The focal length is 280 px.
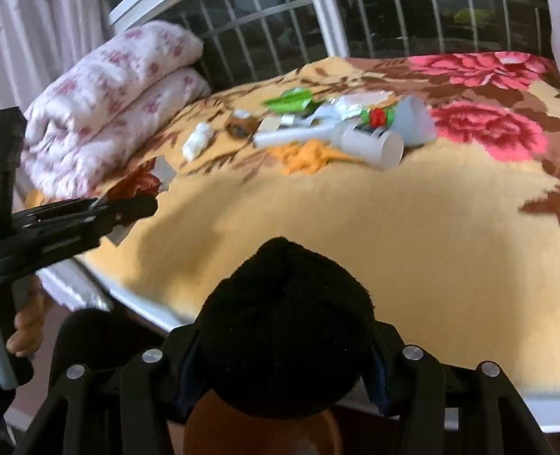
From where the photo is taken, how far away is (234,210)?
0.270m

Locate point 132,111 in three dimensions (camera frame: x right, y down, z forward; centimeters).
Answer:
(-38.2, -30.1, 60.1)

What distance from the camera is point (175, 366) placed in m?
0.073

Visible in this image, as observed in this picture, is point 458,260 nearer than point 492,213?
Yes

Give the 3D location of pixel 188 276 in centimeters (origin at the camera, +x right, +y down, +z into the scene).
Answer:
(-8.0, 4.3, 23.1)

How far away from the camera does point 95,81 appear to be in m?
0.478

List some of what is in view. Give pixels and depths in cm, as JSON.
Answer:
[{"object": "white bottle", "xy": [371, 143], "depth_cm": 27.8}, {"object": "grey cup", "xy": [416, 123], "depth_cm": 28.1}]

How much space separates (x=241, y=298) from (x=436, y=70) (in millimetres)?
650

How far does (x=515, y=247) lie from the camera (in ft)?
0.468

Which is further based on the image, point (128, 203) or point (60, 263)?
point (60, 263)

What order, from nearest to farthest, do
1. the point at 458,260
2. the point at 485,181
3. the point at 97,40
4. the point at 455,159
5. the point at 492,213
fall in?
the point at 458,260
the point at 492,213
the point at 485,181
the point at 455,159
the point at 97,40

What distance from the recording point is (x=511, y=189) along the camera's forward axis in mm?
195

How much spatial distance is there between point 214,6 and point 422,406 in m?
1.115

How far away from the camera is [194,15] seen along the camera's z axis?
784 mm

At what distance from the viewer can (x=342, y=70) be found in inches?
23.41

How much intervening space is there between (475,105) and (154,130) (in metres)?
0.729

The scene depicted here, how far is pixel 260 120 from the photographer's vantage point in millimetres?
484

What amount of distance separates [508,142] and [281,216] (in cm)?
31.9
